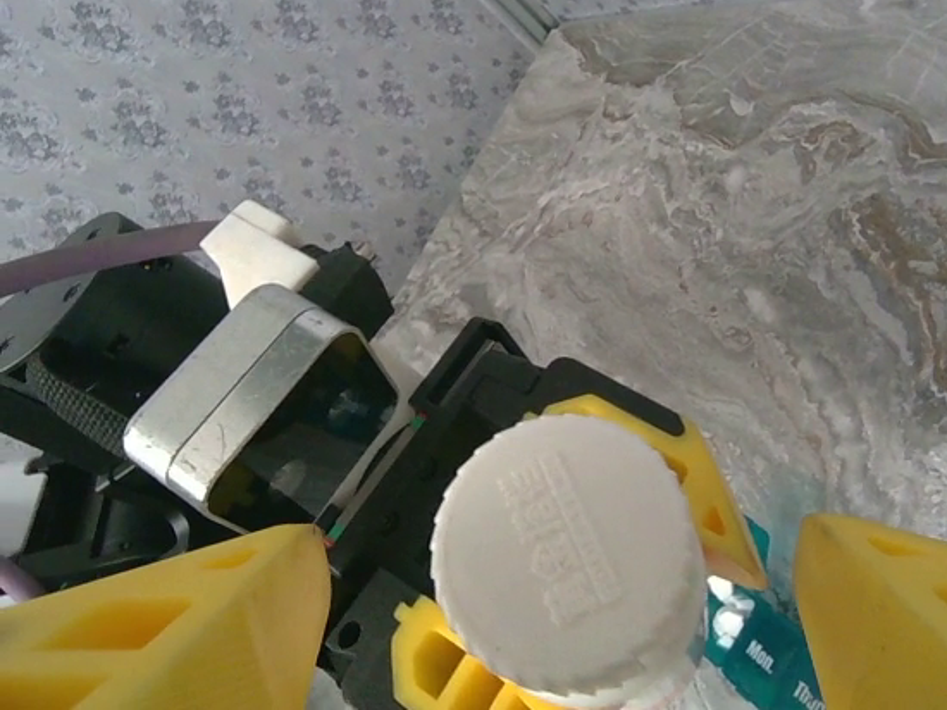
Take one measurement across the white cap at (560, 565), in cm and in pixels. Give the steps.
True span ≈ 3.8 cm
Edges: (441, 605), (691, 522)
Span in pixels = sqrt((691 - 441)^2 + (605 - 522)^2) = 263 px
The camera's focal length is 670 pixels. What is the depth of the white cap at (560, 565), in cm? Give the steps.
Depth = focal length * true span / span in pixels = 670 * 3.8 / 263 = 9.7 cm
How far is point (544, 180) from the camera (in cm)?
66.1
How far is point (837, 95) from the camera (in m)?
0.47
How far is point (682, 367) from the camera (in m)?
0.45
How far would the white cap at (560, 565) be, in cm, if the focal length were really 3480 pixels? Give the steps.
Depth = focal length * true span / span in pixels = 3480 * 3.8 / 263 = 50.3 cm
